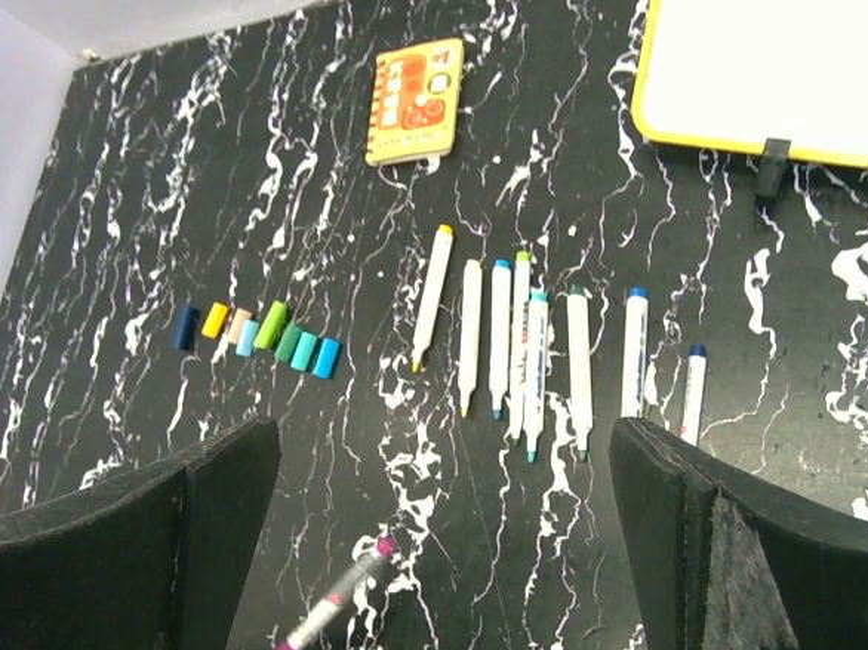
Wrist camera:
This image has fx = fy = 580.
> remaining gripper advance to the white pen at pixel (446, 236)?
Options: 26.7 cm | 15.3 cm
26.7 cm
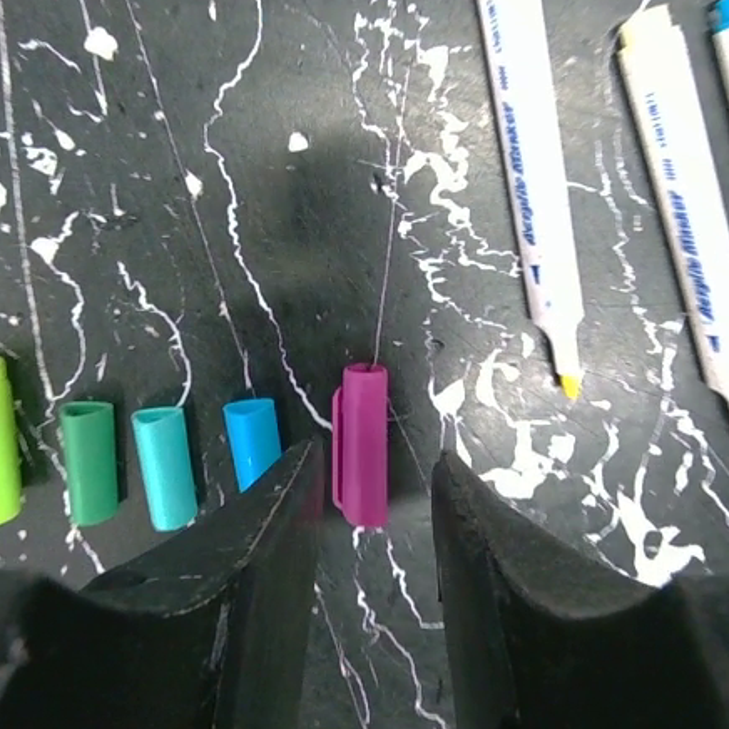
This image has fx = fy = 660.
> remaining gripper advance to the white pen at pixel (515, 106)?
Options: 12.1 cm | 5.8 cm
5.8 cm
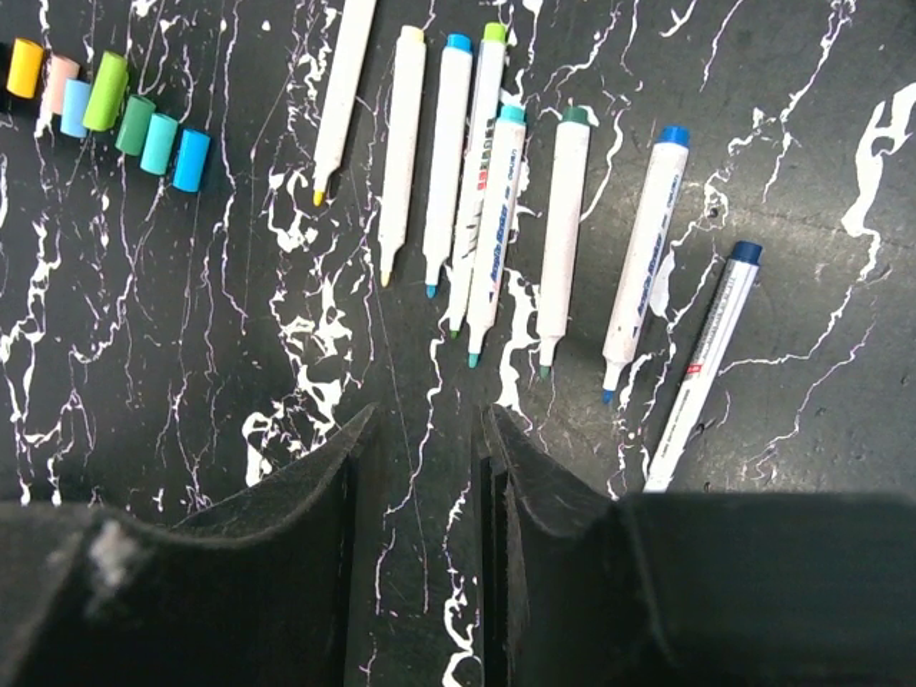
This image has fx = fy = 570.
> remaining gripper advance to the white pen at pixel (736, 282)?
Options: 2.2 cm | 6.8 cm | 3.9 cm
6.8 cm
